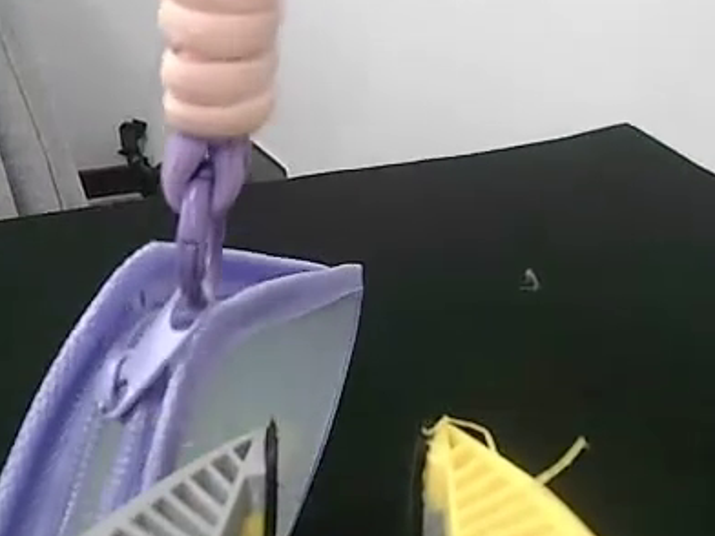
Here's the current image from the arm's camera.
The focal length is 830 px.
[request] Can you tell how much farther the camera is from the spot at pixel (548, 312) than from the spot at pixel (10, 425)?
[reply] 97 mm
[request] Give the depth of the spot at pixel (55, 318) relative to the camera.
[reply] 407 mm
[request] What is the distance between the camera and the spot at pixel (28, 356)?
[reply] 385 mm
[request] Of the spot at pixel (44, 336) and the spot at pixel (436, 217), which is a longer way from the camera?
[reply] the spot at pixel (436, 217)
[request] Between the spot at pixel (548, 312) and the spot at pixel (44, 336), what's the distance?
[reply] 258 mm
